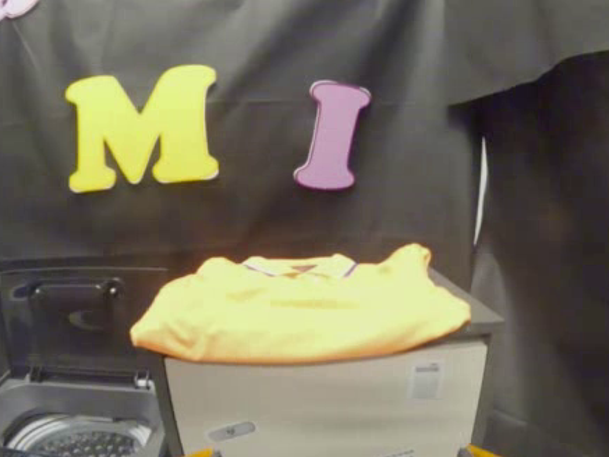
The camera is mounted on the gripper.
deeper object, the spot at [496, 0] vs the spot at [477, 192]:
the spot at [477, 192]
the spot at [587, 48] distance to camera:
0.531 m
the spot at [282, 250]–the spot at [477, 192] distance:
0.494 m
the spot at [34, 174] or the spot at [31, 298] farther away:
the spot at [34, 174]
